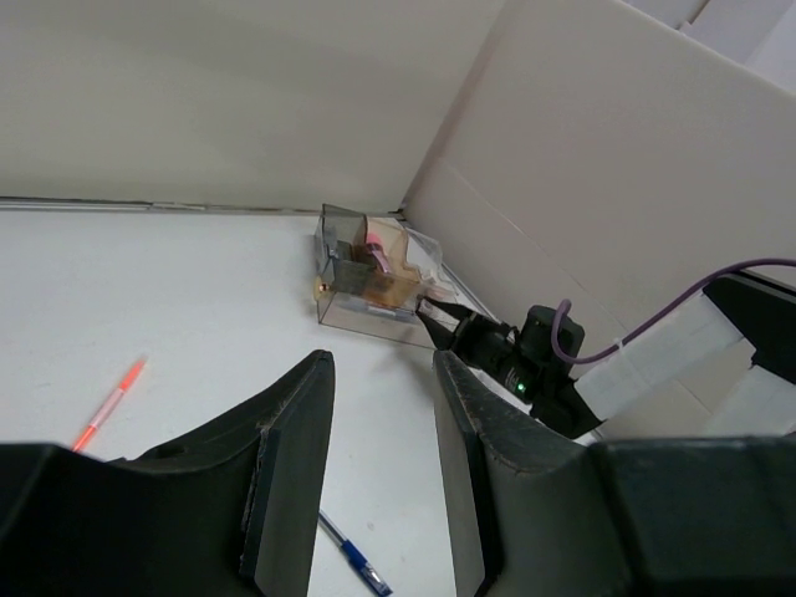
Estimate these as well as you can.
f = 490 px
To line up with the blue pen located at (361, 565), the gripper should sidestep left.
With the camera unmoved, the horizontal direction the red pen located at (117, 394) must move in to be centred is right.
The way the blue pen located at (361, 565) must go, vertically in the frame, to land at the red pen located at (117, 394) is up.
